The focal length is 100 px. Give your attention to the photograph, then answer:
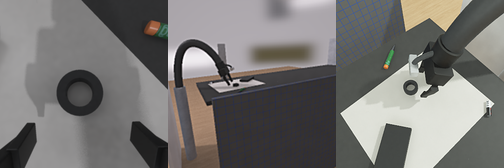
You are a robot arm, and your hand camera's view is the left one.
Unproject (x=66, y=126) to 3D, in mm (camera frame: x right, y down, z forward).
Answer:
(-22, 51, 123)

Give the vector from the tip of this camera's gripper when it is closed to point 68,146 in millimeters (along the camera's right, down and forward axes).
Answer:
(-18, 26, 18)

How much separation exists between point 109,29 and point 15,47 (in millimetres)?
141

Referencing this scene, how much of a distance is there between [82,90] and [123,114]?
58mm

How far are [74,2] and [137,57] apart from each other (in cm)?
13.0

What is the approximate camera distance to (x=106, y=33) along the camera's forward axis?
15.4cm

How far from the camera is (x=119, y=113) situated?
12.9 centimetres

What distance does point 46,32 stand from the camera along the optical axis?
15.1 centimetres

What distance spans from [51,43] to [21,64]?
5.1cm

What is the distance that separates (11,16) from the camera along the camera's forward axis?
6.11 inches

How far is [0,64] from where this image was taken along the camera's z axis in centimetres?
13.7

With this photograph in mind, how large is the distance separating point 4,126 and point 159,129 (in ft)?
0.604

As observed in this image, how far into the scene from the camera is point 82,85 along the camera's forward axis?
0.135 m

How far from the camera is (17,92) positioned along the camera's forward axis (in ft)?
0.424

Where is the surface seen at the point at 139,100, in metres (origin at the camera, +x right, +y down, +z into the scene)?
(0.068, 0.021, 0.134)

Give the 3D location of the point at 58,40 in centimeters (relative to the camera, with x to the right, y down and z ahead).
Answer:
(-3.8, -6.4, 14.9)

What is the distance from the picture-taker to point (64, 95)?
112 millimetres

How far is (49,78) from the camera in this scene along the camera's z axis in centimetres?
13.5

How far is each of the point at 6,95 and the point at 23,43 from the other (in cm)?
7.8
